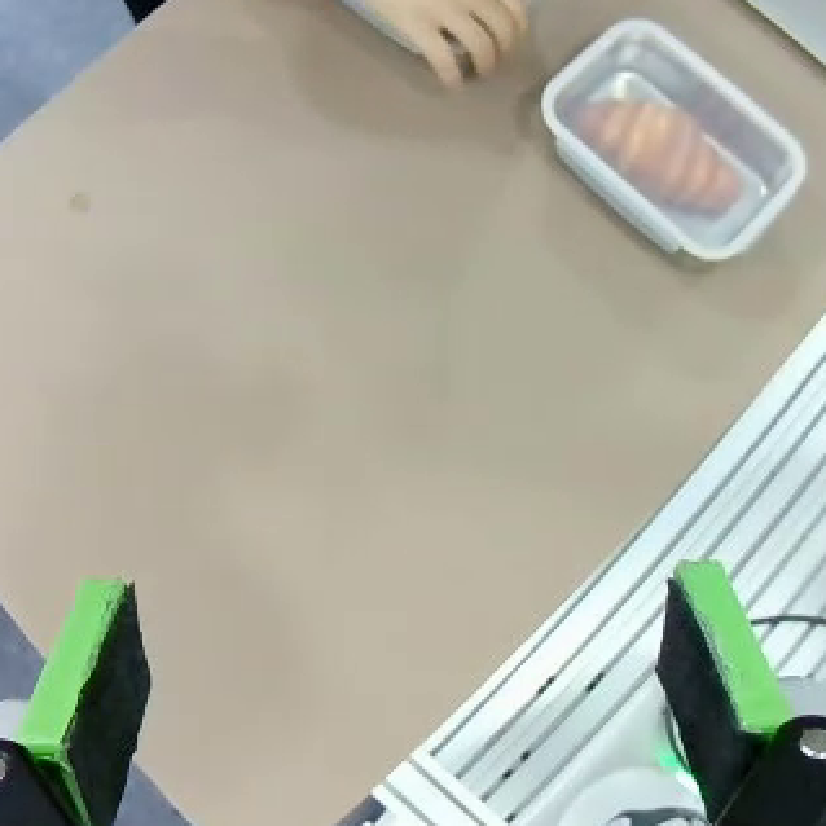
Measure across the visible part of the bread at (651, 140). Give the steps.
Physical span ≈ 13.0 cm
Opposite edges: (607, 101), (728, 207)
Span in pixels = √((728 - 607)² + (207 - 101)²) = 161 px
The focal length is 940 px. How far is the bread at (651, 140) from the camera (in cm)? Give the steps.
Distance = focal length · physical span / span in pixels = 940 · 13.0 / 161 = 75.9 cm
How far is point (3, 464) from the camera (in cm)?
69.1
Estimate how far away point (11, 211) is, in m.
0.744
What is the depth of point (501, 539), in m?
0.664
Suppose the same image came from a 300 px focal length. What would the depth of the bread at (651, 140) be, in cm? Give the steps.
Distance = focal length · physical span / span in pixels = 300 · 13.0 / 161 = 24.2 cm
